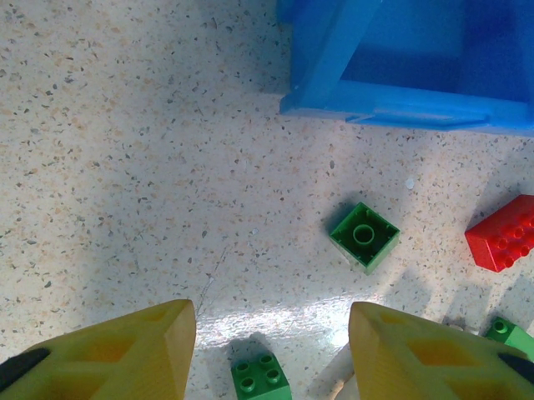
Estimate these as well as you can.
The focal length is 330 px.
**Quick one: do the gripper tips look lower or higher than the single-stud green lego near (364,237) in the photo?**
lower

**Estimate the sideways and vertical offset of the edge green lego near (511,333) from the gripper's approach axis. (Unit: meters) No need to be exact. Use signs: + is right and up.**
(0.19, -0.14)

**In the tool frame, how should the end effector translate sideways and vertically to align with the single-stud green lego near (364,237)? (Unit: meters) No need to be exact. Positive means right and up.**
(0.06, -0.04)

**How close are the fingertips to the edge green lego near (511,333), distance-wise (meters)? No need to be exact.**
0.26

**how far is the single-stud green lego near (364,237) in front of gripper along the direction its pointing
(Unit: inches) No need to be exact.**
4

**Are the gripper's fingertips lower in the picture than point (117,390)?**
no

